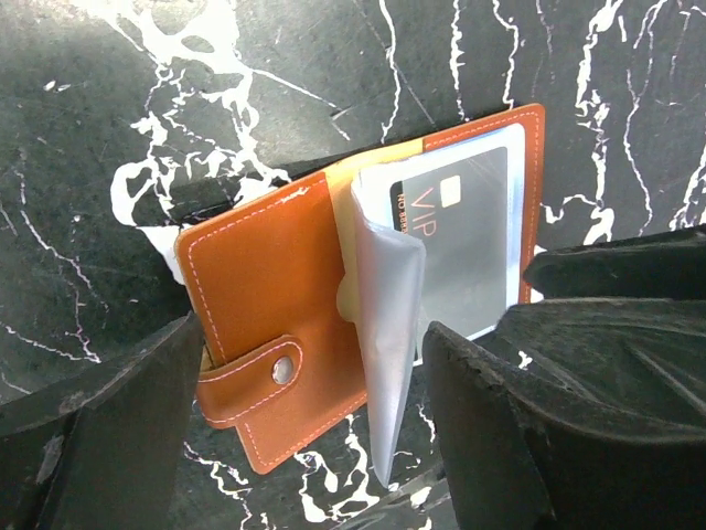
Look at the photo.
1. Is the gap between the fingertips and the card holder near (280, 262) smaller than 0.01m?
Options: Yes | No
No
